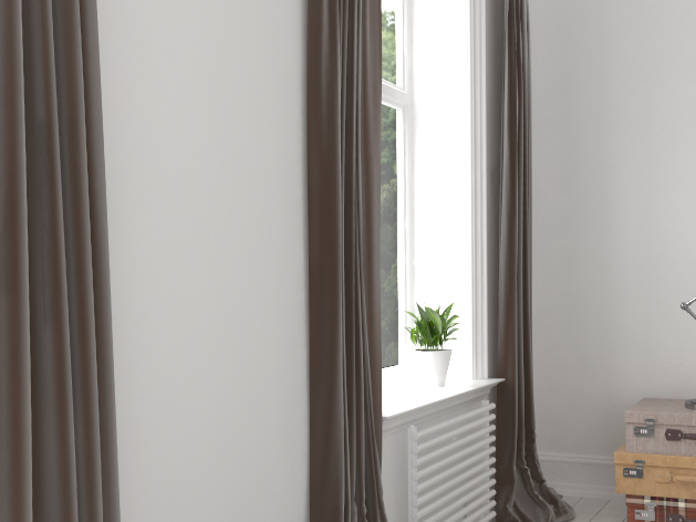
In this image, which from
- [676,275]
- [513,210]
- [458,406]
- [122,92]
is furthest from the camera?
[676,275]

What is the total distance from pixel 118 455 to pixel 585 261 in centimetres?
334

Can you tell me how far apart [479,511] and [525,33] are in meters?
2.23

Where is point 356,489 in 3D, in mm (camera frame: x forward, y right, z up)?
(3072, 28, -722)

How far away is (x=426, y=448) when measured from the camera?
138 inches

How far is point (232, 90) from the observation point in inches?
103

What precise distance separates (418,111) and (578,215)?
1089mm

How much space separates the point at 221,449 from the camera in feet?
8.33

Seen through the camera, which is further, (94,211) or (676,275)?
(676,275)

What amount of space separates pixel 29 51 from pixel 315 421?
1491 mm

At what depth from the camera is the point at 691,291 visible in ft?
15.6

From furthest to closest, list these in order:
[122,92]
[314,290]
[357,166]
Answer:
[357,166] > [314,290] > [122,92]

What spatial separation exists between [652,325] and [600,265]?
1.31ft

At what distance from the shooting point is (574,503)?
482 cm

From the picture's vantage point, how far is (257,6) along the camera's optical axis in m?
2.74

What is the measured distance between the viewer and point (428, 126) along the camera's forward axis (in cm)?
451

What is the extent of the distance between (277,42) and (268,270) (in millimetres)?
650

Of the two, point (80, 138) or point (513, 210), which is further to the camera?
point (513, 210)

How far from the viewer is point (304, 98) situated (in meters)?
2.97

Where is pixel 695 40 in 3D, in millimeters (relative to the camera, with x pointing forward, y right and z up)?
(4784, 1701, 1080)

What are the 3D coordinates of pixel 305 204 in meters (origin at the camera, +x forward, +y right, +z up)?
(2.97, -0.12, 0.17)

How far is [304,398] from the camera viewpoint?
9.64 ft
